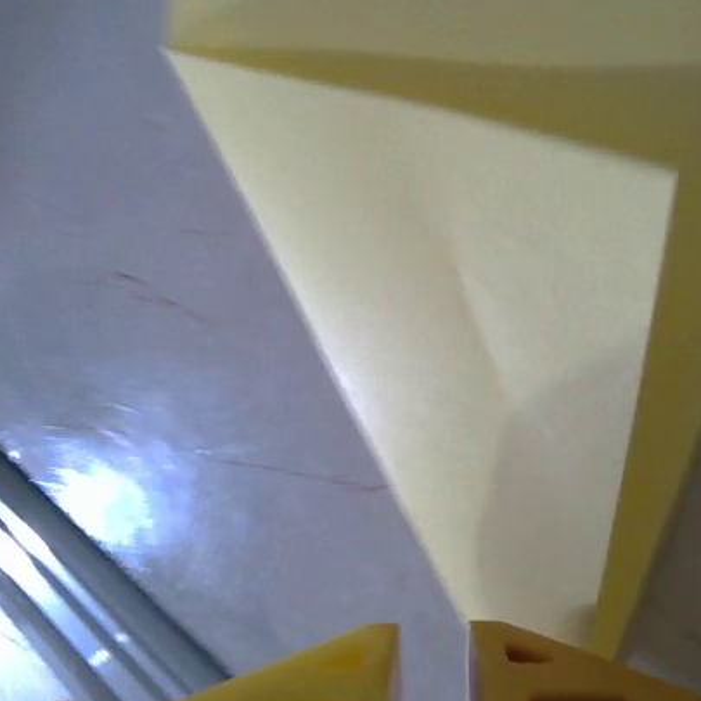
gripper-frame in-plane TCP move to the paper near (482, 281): 6 mm to the right / 47 mm up
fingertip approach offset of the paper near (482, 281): 19 mm
